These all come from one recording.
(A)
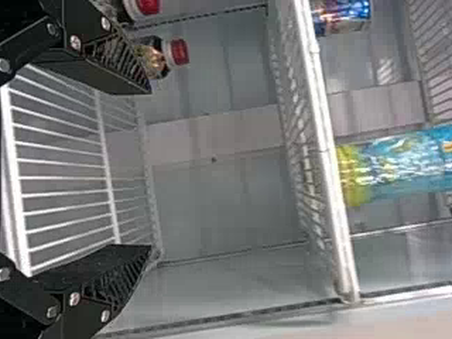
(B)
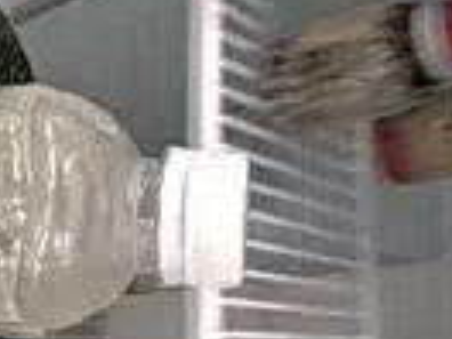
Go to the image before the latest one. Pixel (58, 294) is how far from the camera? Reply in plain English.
Estimated at 11.7 cm.
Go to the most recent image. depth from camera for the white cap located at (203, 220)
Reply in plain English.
I'd say 15.4 cm.
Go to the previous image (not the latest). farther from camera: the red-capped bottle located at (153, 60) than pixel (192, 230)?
no
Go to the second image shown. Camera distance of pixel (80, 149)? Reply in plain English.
Maybe 14.9 cm.
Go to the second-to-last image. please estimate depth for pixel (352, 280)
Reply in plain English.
The depth is 25.0 cm.
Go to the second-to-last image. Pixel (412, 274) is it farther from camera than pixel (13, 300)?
yes
